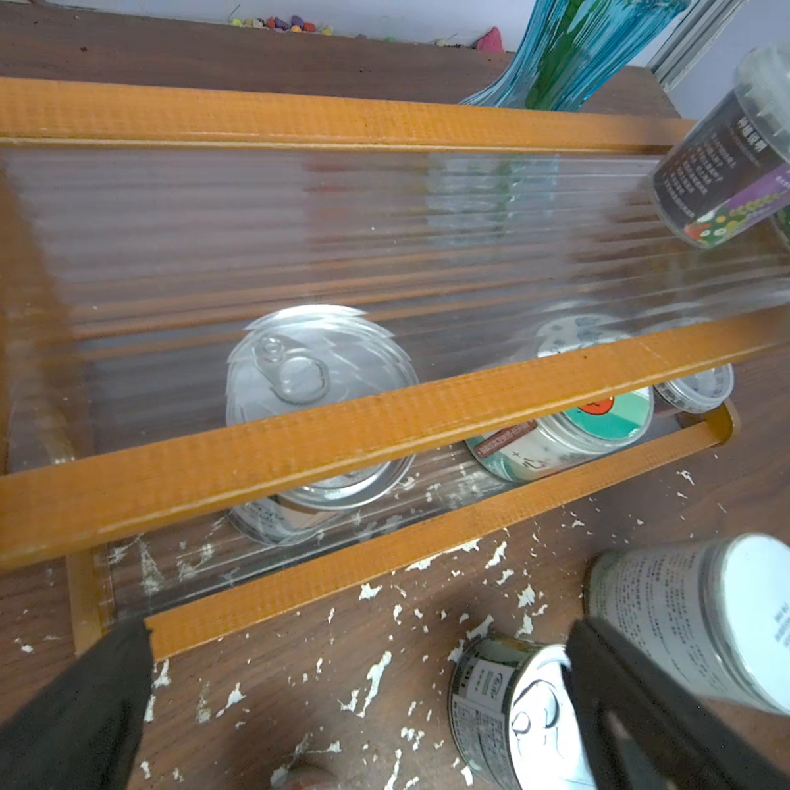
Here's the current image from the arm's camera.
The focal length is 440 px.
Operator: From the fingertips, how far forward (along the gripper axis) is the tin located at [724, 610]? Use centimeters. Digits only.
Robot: 9.3
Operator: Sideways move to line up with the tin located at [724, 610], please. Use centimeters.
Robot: right: 19.0
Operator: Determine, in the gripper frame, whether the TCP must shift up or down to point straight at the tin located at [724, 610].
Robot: down
